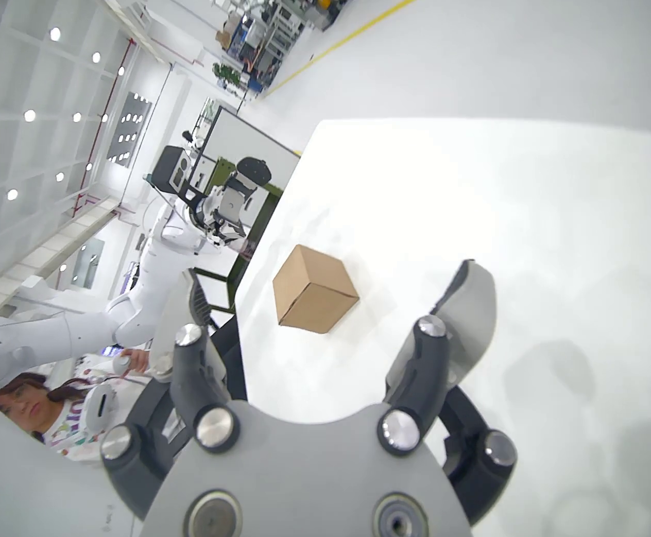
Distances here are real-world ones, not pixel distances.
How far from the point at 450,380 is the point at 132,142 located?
7.830 meters

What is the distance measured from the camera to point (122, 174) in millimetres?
5637

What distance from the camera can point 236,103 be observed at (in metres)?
5.193

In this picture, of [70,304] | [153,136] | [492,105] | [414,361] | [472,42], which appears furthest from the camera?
[153,136]

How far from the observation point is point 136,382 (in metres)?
0.837

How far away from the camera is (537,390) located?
0.164 metres

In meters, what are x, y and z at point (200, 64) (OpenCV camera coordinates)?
(-2.825, -4.602, 4.998)

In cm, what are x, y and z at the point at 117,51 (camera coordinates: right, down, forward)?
(-491.5, -508.8, 488.4)

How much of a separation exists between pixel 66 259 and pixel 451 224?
726.1 centimetres

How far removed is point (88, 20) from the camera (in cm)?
373.9

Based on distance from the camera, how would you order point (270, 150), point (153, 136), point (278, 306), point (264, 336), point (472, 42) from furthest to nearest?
1. point (153, 136)
2. point (270, 150)
3. point (472, 42)
4. point (264, 336)
5. point (278, 306)

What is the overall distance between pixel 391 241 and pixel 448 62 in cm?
150.2

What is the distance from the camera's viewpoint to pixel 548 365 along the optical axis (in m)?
0.163

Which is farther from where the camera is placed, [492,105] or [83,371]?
[492,105]

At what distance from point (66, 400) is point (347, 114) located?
222.3 centimetres

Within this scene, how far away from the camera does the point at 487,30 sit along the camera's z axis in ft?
3.455

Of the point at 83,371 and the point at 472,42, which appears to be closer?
the point at 83,371

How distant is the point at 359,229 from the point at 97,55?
25.523ft

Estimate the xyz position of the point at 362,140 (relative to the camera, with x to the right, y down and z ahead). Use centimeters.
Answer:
(7.0, -24.3, 44.9)

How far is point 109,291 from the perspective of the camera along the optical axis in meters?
5.227

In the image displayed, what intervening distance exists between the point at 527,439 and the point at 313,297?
23.2 centimetres

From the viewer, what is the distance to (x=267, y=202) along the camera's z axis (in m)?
1.278
